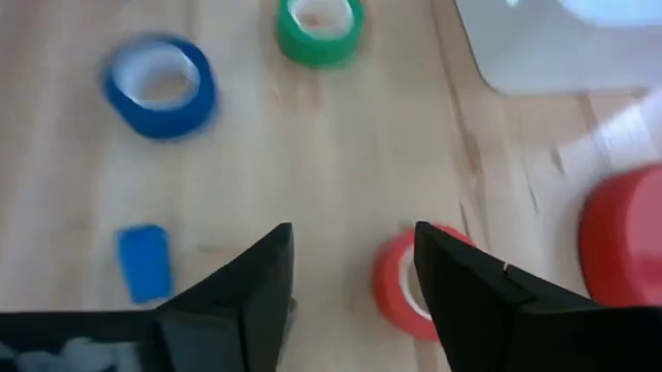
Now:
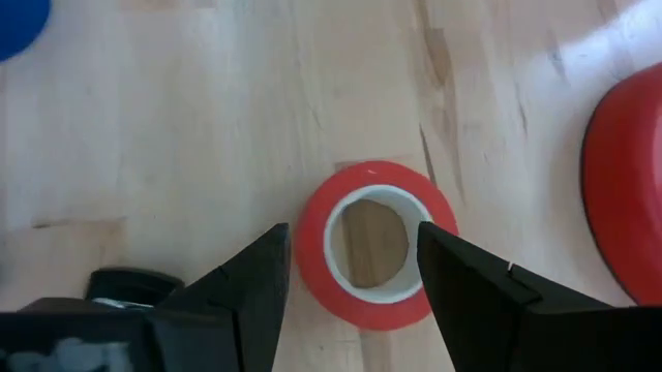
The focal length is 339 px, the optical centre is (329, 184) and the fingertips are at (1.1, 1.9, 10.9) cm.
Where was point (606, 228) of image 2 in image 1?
[598, 286]
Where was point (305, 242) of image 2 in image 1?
[384, 277]
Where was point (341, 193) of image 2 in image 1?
[407, 243]
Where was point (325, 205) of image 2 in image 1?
[400, 250]
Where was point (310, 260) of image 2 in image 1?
[390, 291]
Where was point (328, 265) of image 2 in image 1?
[404, 294]
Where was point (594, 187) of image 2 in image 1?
[588, 255]
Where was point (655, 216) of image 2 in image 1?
[632, 278]
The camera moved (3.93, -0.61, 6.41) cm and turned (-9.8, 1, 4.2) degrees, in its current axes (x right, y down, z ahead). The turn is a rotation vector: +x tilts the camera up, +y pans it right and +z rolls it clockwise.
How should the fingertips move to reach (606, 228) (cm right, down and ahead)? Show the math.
Match in image 1: (598, 286)
Lens distortion: small
Without the rotation = (598, 286) rotated by (9.8, -1, -4.2) degrees = (585, 206)
Disparity in y = 206 − 228 = -22 px
Pixels from centre = 206 − 184 = 22 px
Depth = (focal length × move down − pixels from centre × move ahead) / disparity = (339 × (-0.61) − 22 × 6.41) / (-22) = (-206.79 − 141.02) / (-22) = -347.81 / (-22) = 15.8 cm
Right of the camera ≈ 13.1 cm
Down from the camera ≈ 2.1 cm
From the fingertips = (right, down, depth) − fingertips = (13.1, 2.1, 15.8) − (1.1, 1.9, 10.9) = (12.0, 0.2, 4.9) cm
If I closed now, would that point be between the fingertips? no
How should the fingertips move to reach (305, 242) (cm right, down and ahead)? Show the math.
Match in image 1: (384, 277)
Lens distortion: small
Without the rotation = (384, 277) rotated by (9.8, -1, -4.2) degrees = (381, 213)
Disparity in x = 381 − 305 = 76 px
Pixels from centre = 381 − 329 = 52 px
Depth = (focal length × move right − pixels from centre × move ahead) / disparity = (339 × 3.93 − 52 × 6.41) / 76 = (1332.27 − 333.32) / 76 = 998.95 / 76 = 13.1 cm
Right of the camera = (x − centre x) × depth / focal length = (305 − 329) × 13.1 / 339 = -0.9 cm
Down from the camera = (y − centre y) × depth / focal length = (242 − 184) × 13.1 / 339 = 2.2 cm
From the fingertips = (right, down, depth) − fingertips = (-0.9, 2.2, 13.1) − (1.1, 1.9, 10.9) = (-2.0, 0.3, 2.2) cm
If I closed now, would that point be between the fingertips? no
